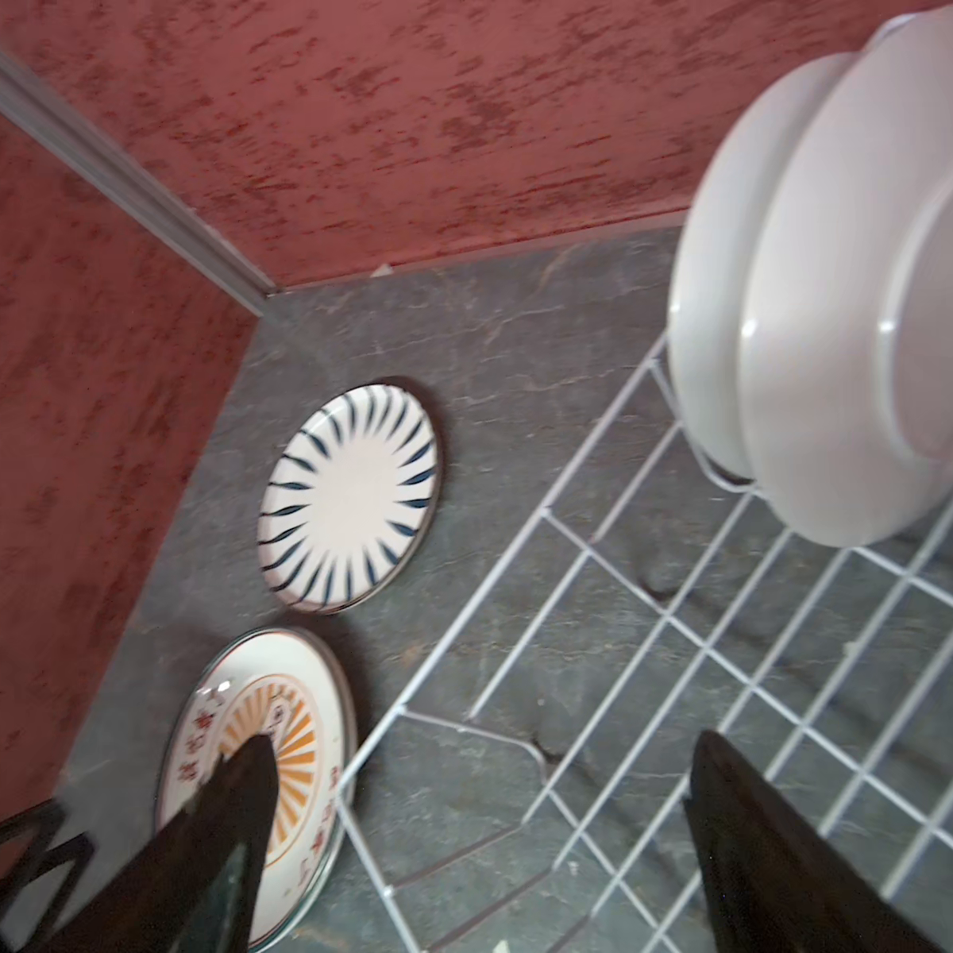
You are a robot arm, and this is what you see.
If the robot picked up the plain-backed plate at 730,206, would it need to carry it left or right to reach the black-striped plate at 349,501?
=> left
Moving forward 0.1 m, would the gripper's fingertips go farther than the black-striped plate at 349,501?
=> No
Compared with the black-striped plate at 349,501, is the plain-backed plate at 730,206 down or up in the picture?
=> up
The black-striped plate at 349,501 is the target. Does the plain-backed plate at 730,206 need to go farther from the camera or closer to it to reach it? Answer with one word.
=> farther
